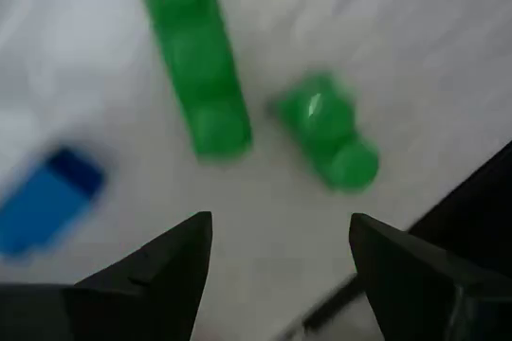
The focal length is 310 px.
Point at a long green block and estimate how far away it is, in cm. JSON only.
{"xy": [198, 80], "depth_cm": 12.6}
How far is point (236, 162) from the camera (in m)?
0.180
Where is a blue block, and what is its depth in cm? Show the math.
Position in the image: (37, 203)
Edges: (20, 185), (64, 229)
Apparent size = sqrt((64 - 20)^2 + (229 - 185)^2) = 62 px
True size ≈ 2.6 cm
Depth = focal length * true size / apparent size = 310 * 2.6 / 62 = 13.0 cm
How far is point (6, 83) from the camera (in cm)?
14.1
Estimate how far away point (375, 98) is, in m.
0.182
